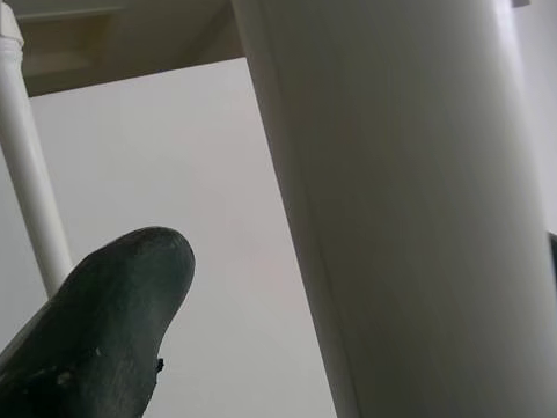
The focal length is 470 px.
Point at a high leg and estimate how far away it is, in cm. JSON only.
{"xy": [397, 152], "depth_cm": 6.0}
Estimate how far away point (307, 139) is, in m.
0.064
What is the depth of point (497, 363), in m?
0.061
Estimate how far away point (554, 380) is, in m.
0.062
